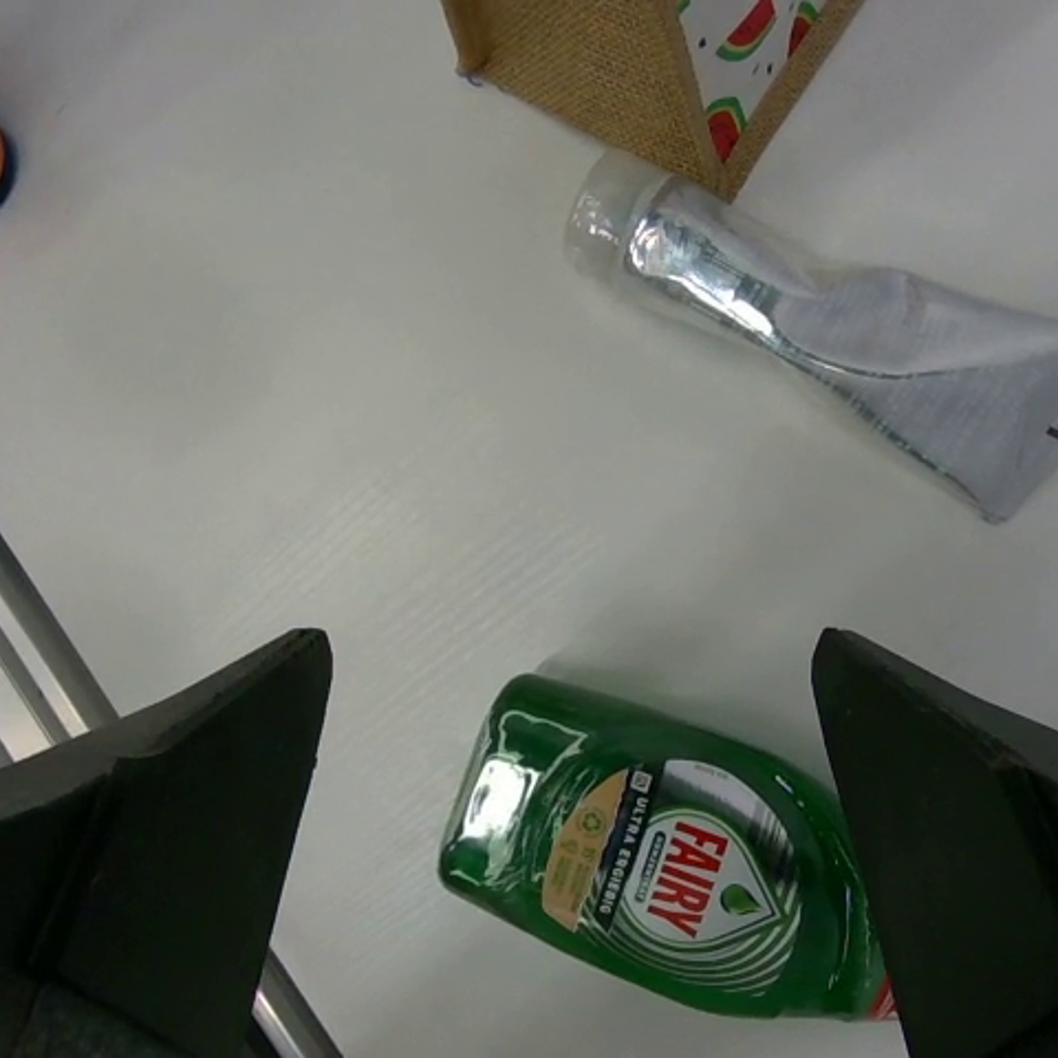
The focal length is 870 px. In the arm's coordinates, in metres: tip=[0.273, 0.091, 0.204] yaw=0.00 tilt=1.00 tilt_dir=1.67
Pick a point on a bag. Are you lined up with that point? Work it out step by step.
Bag: at (684, 82)
Where the gripper would land if it went straight down: (651, 645)
Offset right in the picture ≈ 0.021 m
Offset up in the picture ≈ 0.188 m
Picture right, in the arm's axes = (cos(yaw), sin(yaw)) = (cos(0.00), sin(0.00)) = (1.000, 0.000)
Picture up, in the arm's axes = (-sin(yaw), cos(yaw)) = (0.000, 1.000)
Move = offset right · picture right + offset up · picture up = 0.021 · (1.000, 0.000) + 0.188 · (0.000, 1.000) = (0.021, 0.188) m
Target = tip + move = (0.273, 0.091) + (0.021, 0.188) = (0.294, 0.279) m
Length of the move = √(0.021² + 0.188²) = 0.189 m
Lined up (within 0.02 m)? 0.189 ≥ 0.02, so no
